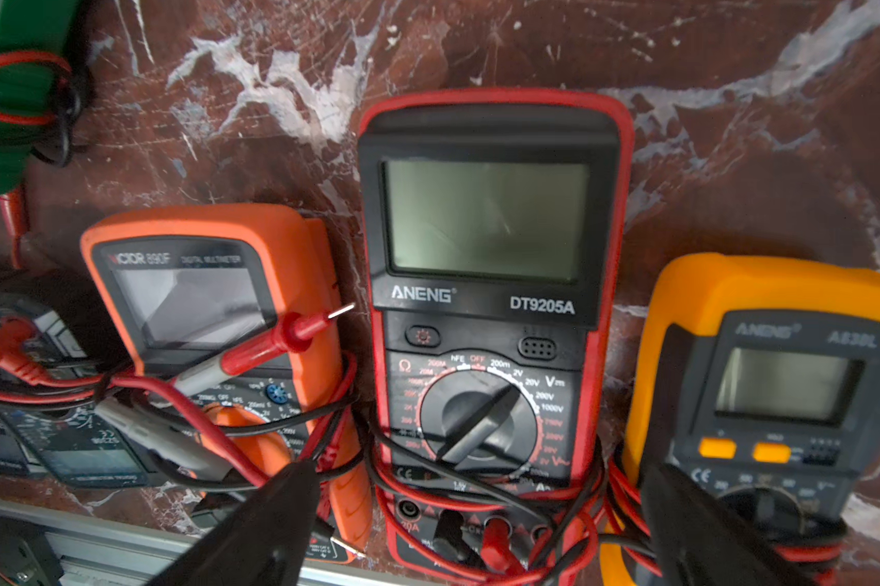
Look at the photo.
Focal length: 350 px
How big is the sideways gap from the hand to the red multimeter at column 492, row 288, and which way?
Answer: Estimate: 4 mm right.
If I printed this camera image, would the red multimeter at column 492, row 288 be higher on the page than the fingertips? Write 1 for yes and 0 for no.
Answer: 1.
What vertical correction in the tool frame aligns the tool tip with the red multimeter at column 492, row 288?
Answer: Just 34 mm up.
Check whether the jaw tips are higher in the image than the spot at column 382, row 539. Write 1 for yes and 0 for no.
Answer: 1.
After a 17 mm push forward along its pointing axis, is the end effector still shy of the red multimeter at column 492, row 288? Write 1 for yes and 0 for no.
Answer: 1
